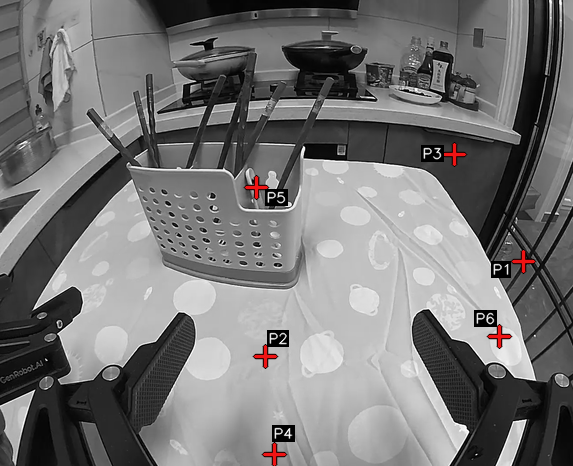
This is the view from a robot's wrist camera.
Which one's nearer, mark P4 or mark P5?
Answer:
mark P4
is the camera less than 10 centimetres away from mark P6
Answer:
no
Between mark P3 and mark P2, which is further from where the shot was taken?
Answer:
mark P3
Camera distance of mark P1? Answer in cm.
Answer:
roughly 75.3 centimetres
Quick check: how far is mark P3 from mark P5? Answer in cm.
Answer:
roughly 78.3 centimetres
